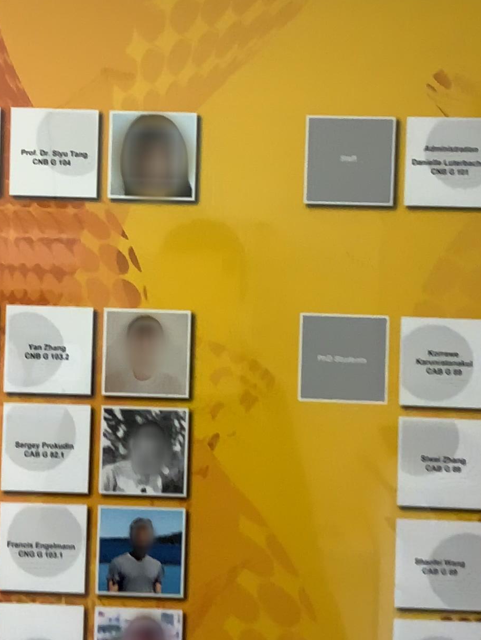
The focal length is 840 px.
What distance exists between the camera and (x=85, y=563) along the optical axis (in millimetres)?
734

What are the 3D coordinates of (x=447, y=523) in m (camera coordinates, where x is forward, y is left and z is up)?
(0.73, -0.18, -0.17)

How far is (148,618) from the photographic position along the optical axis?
2.41 feet

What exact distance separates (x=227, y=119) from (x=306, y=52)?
0.09 m

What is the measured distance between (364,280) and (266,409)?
5.5 inches

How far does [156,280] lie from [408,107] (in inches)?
10.2

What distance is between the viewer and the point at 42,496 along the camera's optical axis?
28.7 inches

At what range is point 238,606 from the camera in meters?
0.74

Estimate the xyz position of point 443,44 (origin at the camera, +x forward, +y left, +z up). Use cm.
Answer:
(70, -17, 23)

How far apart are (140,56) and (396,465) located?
412 mm

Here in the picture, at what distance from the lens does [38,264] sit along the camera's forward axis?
714 mm

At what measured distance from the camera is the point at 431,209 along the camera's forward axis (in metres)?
0.71

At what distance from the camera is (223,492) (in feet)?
2.40

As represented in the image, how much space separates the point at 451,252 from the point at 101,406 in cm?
32

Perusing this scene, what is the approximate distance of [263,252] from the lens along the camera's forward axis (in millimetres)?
715

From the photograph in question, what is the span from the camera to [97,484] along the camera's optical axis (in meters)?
0.73

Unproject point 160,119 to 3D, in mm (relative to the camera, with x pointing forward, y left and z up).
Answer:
(705, 68, 171)

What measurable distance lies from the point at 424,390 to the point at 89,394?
0.28 m
